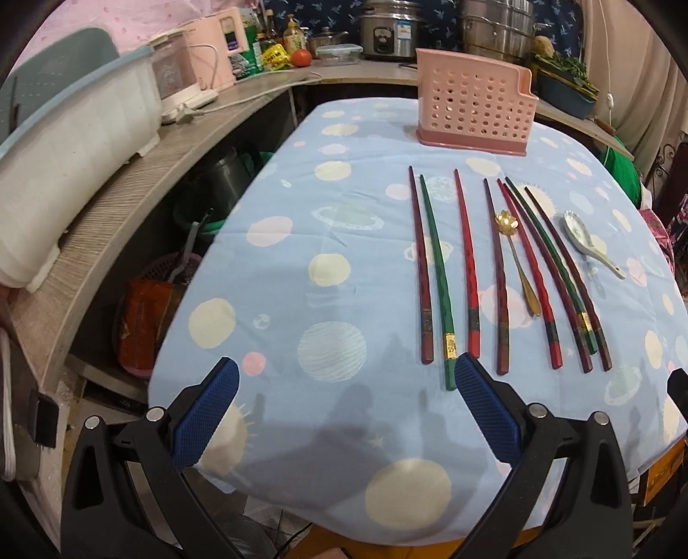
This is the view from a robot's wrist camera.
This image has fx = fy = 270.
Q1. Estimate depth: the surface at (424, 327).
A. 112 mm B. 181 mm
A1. B

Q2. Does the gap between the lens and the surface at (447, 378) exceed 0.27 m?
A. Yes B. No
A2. B

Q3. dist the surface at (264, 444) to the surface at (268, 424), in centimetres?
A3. 1.4 cm.

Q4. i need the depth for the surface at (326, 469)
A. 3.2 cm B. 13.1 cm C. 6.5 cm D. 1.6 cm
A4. B

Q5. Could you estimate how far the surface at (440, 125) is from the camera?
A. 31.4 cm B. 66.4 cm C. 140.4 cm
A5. A

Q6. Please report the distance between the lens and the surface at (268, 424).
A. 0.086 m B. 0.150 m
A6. B

